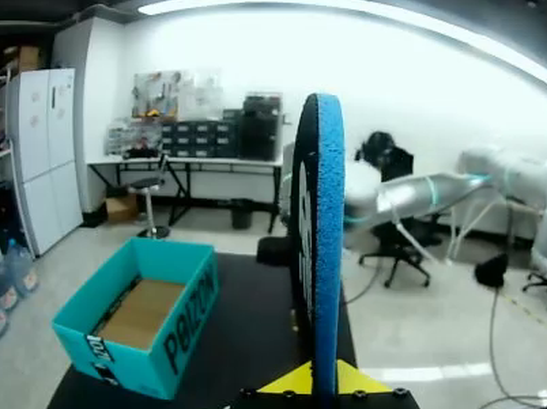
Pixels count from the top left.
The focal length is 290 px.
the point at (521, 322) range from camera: 1599 mm.
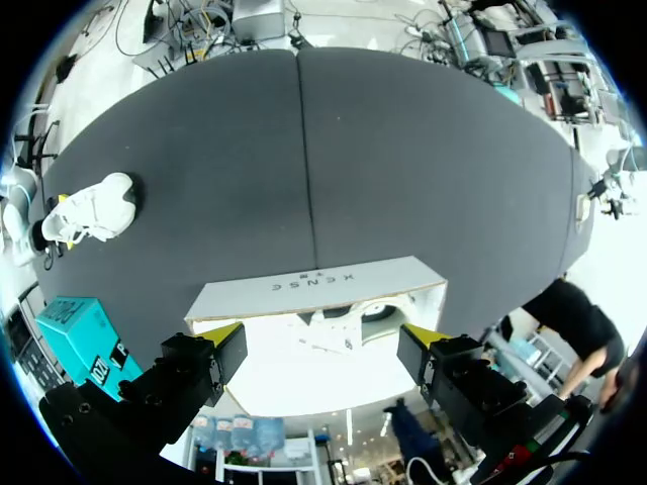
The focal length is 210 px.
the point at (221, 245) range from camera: 309 mm.
